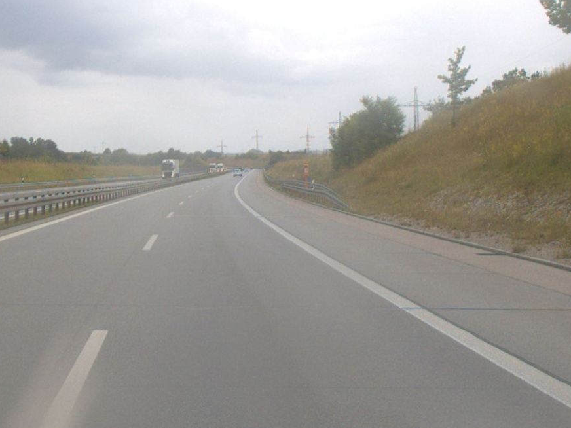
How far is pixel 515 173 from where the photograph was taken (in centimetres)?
3458

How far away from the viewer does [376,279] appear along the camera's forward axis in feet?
53.6

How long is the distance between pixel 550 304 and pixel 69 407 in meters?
8.04

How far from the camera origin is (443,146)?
2260 inches

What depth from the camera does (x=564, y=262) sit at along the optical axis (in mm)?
19445

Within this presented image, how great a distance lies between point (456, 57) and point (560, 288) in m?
50.2

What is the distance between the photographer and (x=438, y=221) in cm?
3298

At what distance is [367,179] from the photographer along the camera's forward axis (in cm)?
6753

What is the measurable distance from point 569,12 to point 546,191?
23907 mm

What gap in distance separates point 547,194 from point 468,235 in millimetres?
3102

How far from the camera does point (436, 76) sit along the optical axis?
213 ft

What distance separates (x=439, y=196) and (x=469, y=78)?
1009 inches

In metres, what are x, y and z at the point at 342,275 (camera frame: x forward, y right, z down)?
(16.99, 0.91, 0.93)

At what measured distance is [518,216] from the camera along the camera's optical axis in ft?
91.8

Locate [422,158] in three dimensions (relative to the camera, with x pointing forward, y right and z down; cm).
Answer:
(5909, 756, -298)

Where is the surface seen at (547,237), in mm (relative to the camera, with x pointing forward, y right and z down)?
(23651, 5731, 472)

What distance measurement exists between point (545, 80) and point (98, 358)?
50881 mm

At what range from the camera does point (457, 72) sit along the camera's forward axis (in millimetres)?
64340
